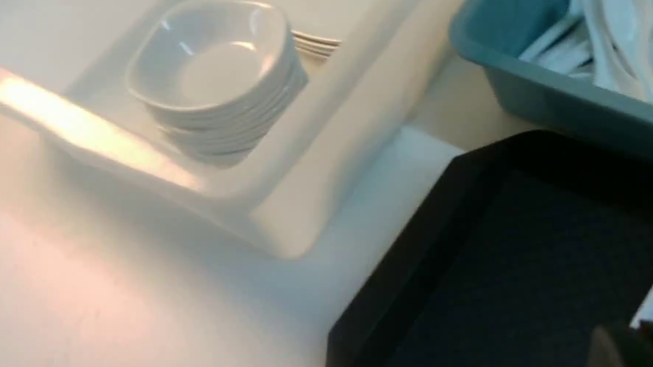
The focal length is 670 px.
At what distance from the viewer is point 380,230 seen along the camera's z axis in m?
0.515

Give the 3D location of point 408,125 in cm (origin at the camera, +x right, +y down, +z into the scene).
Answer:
(7.0, -5.0, 56.9)

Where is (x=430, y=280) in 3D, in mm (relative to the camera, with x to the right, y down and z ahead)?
(74, 69, 467)

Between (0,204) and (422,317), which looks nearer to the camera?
(422,317)

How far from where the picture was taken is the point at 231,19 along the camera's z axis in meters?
0.567

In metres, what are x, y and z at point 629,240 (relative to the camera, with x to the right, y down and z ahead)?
(0.215, 0.040, 0.457)

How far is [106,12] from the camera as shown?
0.716m

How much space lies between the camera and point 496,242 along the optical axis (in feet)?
1.580

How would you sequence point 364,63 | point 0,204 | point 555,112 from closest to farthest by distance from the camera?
point 364,63, point 555,112, point 0,204

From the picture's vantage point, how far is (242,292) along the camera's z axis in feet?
1.687

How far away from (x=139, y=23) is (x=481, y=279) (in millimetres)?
473

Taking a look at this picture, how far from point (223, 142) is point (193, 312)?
133mm

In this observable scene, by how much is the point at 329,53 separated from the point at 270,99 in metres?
0.117

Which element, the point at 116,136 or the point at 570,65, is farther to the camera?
the point at 570,65

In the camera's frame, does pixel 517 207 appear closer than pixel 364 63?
No

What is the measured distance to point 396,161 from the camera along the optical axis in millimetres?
550

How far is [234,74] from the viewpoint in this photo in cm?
54.1

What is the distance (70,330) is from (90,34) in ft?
1.053

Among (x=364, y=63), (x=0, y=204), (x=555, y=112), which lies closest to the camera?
(x=364, y=63)

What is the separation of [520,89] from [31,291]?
1.379 feet

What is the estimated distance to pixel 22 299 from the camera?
562 millimetres

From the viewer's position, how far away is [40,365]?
522 millimetres

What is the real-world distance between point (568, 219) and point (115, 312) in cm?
35.3
